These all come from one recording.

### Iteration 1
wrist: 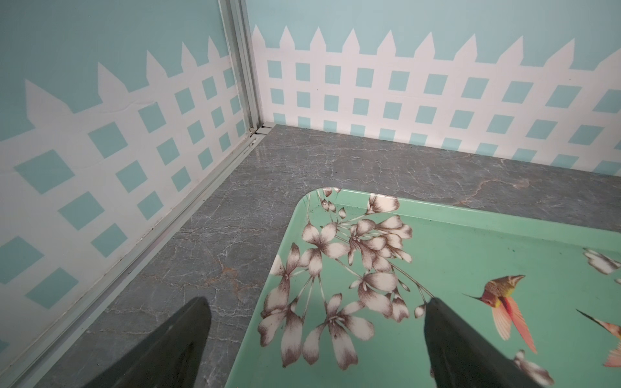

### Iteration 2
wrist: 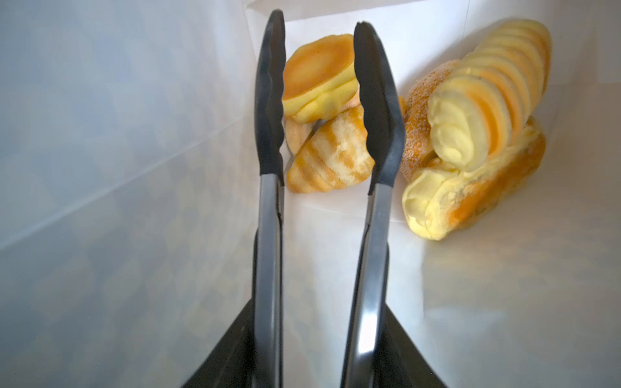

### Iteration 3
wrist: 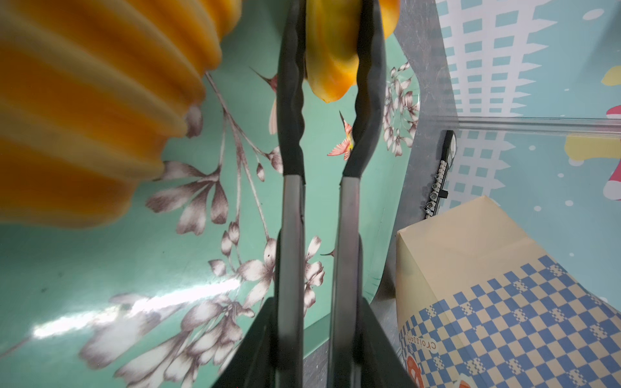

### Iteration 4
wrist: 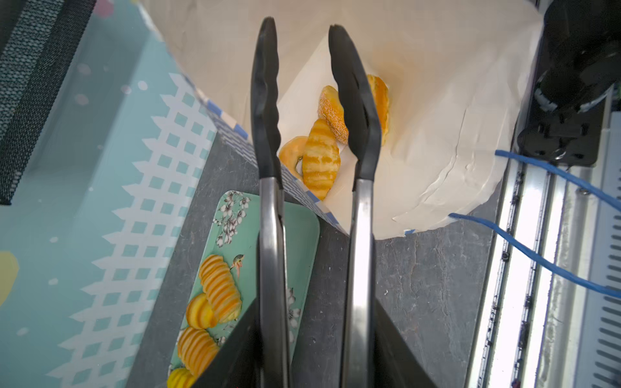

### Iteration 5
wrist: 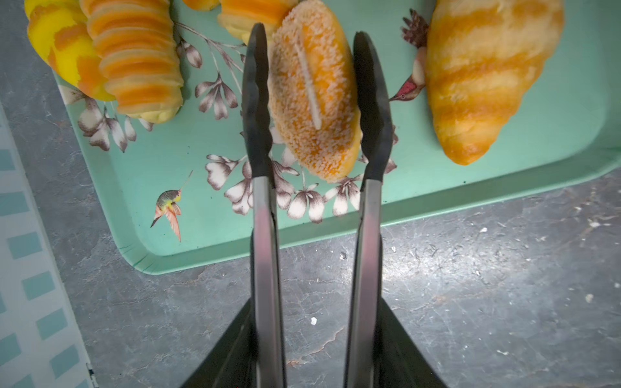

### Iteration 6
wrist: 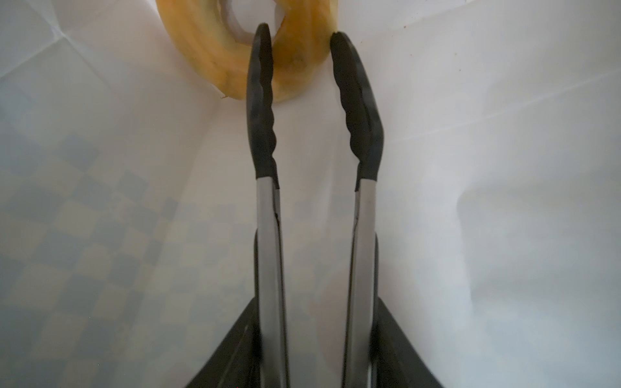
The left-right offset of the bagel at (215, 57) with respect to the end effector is 6.1 centimetres left.
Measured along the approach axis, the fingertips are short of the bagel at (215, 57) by 9.6 centimetres.
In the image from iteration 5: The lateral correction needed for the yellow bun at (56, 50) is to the left.
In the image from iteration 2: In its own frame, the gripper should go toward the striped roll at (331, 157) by 2.0 centimetres right and 1.1 centimetres up.
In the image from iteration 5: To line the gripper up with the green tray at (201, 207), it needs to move 11.4 centimetres left.
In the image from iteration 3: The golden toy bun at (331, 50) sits 10.7 centimetres from the camera.
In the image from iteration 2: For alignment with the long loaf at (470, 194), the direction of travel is right.
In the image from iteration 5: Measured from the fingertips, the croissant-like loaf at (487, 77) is 15.1 centimetres away.
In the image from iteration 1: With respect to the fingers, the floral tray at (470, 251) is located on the right.
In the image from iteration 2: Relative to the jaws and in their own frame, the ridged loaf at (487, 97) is 12.6 centimetres right, 7.2 centimetres up and 10.4 centimetres forward.
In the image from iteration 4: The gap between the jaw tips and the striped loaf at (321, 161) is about 29.9 centimetres.
